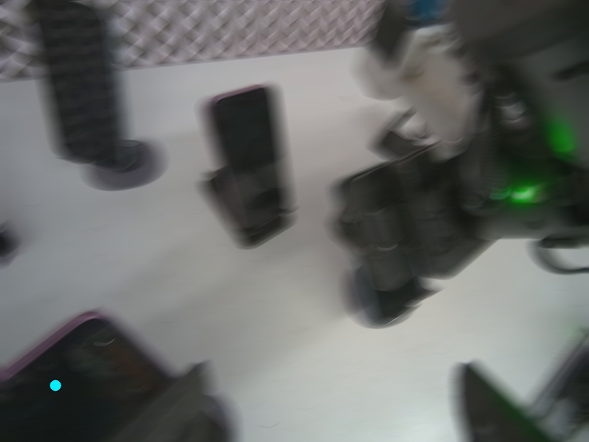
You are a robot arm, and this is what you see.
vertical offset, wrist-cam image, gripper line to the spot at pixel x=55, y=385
1.3 inches down
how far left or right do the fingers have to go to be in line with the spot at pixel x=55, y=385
5.0 inches left
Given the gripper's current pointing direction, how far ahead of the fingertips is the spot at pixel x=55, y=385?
0.9 inches
